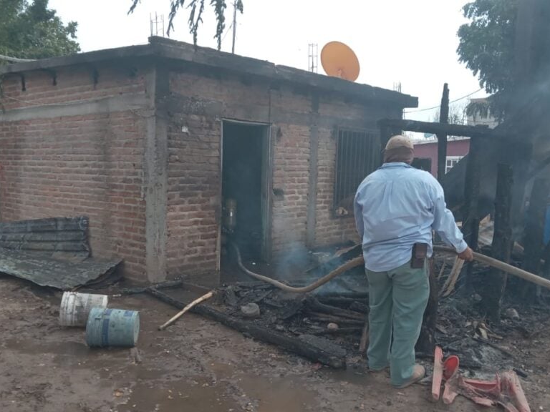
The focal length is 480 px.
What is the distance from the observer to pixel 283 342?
5.00 metres

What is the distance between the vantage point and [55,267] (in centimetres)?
739

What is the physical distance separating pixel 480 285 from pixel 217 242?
399 centimetres

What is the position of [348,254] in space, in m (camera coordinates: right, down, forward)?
(1.14, 0.75, 7.39)

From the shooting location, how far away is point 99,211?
7678 mm

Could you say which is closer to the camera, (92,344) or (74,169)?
(92,344)

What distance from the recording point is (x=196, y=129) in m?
7.25

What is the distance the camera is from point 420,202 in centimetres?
398

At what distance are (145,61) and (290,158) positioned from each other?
10.2ft

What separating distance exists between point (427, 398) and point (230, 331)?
7.79ft

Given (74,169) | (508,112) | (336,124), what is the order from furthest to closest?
1. (336,124)
2. (74,169)
3. (508,112)

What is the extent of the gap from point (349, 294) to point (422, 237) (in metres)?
2.05

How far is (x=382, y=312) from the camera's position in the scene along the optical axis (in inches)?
170

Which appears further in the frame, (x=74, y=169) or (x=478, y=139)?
(x=74, y=169)

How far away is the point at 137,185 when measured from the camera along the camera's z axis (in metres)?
7.03

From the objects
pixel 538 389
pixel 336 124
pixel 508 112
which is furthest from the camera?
pixel 336 124

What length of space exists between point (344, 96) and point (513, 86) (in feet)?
11.9

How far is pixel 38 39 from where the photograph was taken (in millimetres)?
20046

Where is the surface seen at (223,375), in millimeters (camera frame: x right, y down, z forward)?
(-484, 1574, 4419)

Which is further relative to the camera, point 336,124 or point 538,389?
point 336,124

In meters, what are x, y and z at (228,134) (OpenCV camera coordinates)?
(-0.98, -1.48, 9.87)

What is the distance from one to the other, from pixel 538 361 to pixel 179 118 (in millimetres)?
5447

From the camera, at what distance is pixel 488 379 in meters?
4.38
